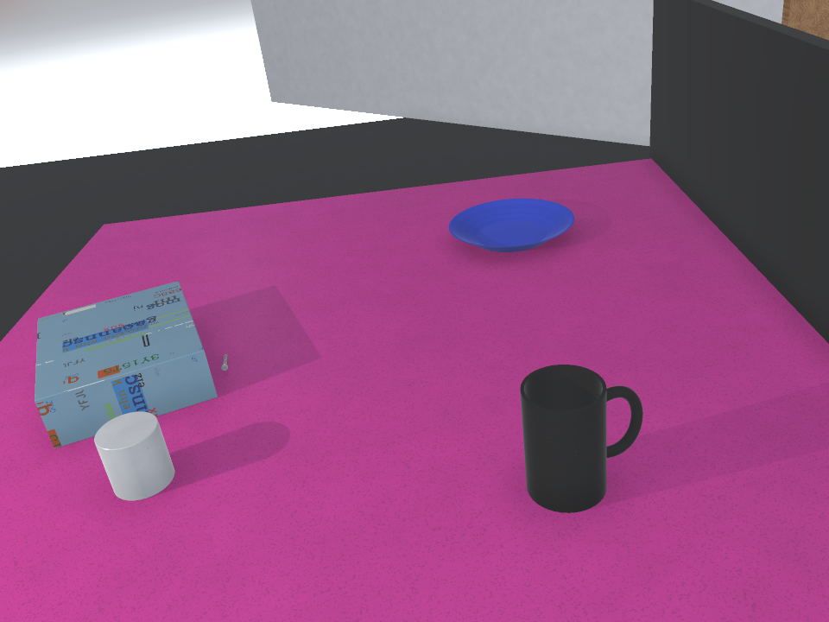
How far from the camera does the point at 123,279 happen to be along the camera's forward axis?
3.877ft

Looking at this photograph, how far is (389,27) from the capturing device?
498.6 cm

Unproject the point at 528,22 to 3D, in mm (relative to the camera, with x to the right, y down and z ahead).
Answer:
(630, -1590, 4285)

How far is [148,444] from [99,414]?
0.457 ft

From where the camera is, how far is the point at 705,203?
1.129 meters

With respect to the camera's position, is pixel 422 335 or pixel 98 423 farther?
pixel 422 335

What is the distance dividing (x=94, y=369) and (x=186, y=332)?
10.3 cm

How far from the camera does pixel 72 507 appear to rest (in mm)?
724

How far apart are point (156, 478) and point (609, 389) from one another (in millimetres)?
417

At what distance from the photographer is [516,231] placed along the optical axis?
3.783 ft

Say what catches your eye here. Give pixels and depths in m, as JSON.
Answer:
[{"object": "cylinder", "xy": [135, 455], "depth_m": 0.701}, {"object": "plate", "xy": [511, 224], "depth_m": 1.181}]

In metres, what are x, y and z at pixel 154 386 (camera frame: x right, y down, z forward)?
(-0.276, 0.080, 0.826)

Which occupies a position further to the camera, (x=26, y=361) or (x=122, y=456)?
(x=26, y=361)

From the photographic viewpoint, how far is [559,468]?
622 millimetres

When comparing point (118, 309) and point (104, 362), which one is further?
point (118, 309)

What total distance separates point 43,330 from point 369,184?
10.732 feet

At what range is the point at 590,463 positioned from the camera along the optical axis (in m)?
0.622

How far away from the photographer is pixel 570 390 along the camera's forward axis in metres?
0.660
